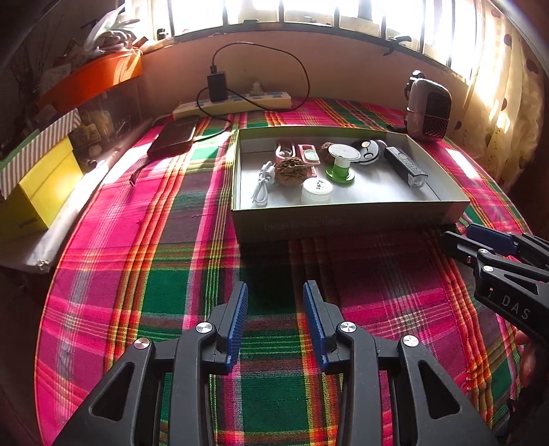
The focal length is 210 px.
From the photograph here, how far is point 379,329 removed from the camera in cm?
11.7

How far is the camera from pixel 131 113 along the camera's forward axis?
0.379 metres

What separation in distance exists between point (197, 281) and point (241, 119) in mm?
326

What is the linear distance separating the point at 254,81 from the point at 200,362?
1.876ft

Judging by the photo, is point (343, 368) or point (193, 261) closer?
point (343, 368)

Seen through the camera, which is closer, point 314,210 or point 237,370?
point 237,370

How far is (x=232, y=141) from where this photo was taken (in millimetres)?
282

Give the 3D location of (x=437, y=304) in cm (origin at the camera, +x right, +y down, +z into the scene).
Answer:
(12.8, 5.6, 12.2)

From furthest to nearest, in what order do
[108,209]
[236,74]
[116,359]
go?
[236,74] → [108,209] → [116,359]

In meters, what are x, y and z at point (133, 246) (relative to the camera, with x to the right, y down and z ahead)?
(-0.130, 0.012, 0.163)

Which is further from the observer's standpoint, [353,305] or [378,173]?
[378,173]

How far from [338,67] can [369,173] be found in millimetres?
406

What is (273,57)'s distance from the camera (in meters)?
0.388

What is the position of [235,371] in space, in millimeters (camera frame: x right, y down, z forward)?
(-23, 81, 104)

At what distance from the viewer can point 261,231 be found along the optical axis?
5.98 inches

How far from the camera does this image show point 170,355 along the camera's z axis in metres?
0.064

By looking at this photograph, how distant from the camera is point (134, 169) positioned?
24.9 cm

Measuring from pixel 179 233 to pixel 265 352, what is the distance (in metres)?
0.122

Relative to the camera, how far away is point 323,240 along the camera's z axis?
16.4 centimetres

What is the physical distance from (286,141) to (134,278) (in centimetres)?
22.1

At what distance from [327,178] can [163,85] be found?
517mm

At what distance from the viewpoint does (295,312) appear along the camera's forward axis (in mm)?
129

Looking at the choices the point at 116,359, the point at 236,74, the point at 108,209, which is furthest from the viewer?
the point at 236,74
